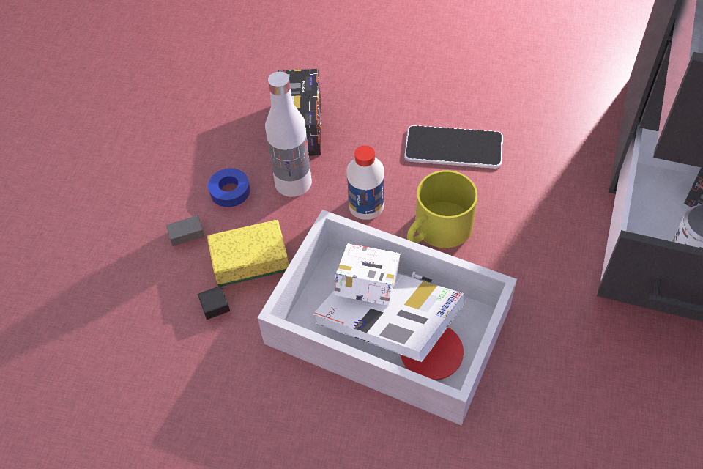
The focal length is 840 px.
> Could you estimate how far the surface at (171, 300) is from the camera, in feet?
4.1 feet
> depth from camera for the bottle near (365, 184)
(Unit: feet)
4.1 feet
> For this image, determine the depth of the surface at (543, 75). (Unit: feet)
4.9 feet
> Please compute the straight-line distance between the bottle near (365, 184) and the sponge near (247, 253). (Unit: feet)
0.7 feet
